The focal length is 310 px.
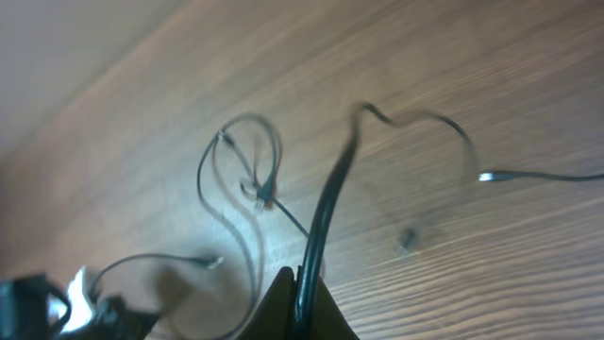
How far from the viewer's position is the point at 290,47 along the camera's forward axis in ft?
1.40

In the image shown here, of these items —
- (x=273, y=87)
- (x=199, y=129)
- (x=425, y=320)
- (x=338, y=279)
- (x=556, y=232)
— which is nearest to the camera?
(x=556, y=232)

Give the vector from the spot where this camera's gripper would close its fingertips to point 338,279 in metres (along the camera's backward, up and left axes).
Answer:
(-0.259, -0.092, -0.046)

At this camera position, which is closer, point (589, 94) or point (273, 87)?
point (589, 94)

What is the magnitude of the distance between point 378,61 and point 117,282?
53.5cm

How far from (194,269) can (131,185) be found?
0.660ft

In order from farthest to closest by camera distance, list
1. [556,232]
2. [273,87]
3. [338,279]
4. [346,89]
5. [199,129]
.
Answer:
[199,129] > [273,87] > [346,89] > [338,279] > [556,232]

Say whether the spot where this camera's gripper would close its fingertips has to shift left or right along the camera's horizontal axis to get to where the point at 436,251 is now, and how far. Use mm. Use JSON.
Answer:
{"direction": "right", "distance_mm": 142}

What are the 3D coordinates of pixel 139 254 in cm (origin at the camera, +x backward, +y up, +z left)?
(-49.8, -14.0, 26.2)

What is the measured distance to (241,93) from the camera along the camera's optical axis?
0.45 m

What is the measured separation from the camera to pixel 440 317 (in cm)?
30.5

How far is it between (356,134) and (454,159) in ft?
0.36

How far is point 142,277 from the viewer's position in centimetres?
48.8

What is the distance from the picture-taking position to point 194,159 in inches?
18.68

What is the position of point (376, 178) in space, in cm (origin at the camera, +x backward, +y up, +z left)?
(-35.1, -1.0, -8.8)

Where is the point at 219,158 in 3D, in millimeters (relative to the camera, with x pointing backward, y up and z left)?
(-453, 16, 118)

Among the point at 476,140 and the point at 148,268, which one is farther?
the point at 148,268

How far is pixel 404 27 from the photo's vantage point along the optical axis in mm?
361

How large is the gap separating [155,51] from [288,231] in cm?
41.7

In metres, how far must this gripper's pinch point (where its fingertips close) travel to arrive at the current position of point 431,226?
0.27

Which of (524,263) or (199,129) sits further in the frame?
(199,129)

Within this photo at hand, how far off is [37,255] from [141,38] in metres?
0.49

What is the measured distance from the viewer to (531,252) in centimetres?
28.0

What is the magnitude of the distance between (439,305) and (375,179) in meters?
0.14

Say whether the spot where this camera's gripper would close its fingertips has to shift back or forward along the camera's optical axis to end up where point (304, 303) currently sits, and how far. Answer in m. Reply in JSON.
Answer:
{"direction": "back", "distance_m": 0.023}

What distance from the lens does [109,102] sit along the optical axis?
592 millimetres

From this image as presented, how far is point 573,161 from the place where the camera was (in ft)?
0.91
